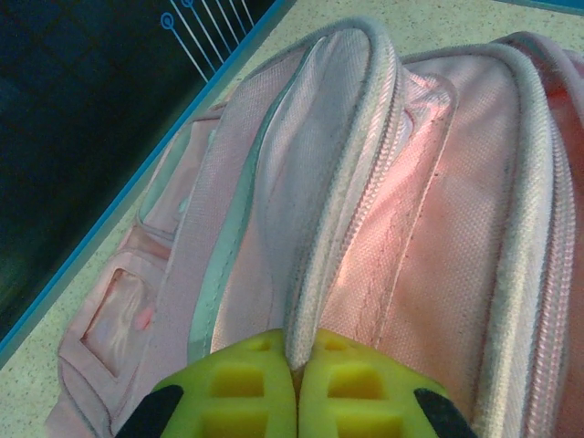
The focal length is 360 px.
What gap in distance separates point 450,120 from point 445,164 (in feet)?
0.053

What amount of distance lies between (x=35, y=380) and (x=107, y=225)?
178 millimetres

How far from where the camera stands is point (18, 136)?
13.65 inches

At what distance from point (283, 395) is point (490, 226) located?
0.069 meters

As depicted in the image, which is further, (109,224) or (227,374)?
(109,224)

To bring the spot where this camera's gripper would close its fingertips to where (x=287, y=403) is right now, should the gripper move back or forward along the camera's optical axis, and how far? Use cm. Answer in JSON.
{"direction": "back", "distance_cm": 3.5}

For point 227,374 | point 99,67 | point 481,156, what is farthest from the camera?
point 99,67

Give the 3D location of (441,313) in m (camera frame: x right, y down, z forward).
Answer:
(0.040, 0.025, 0.094)

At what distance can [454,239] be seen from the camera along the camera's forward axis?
0.322 ft

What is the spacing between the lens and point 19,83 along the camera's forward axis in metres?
0.328

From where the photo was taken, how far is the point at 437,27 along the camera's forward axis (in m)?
0.411

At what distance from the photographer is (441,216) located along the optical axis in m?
0.103

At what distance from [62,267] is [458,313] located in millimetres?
466

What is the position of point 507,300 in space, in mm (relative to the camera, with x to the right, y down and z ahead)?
(51, 19, 83)

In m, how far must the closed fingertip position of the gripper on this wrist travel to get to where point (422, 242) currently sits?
0.048

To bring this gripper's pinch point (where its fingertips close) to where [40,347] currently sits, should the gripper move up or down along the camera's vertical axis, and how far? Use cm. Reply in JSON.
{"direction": "down", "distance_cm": 10.5}

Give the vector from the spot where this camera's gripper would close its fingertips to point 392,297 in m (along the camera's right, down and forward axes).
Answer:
(0.029, -0.011, 0.012)

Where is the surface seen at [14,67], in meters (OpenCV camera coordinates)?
(-0.253, -0.138, 0.320)

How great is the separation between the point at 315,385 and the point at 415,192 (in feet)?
0.228

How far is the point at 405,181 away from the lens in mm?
111

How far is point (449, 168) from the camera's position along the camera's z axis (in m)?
0.108

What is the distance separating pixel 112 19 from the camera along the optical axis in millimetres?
368

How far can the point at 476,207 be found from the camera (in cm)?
9.7

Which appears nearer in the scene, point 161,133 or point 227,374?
point 227,374

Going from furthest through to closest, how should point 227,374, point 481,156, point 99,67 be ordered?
point 99,67
point 481,156
point 227,374

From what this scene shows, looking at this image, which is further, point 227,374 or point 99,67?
point 99,67

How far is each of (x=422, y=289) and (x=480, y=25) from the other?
420 mm
